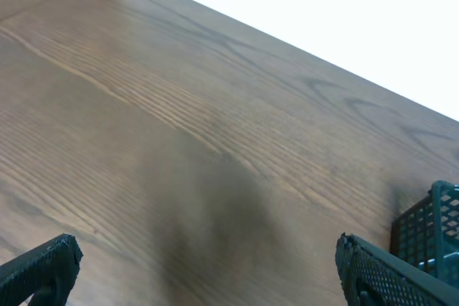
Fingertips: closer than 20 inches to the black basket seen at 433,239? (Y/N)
Y
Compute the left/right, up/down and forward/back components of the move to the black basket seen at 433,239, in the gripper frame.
9.7 inches to the right, 5.5 inches down and 6.1 inches forward
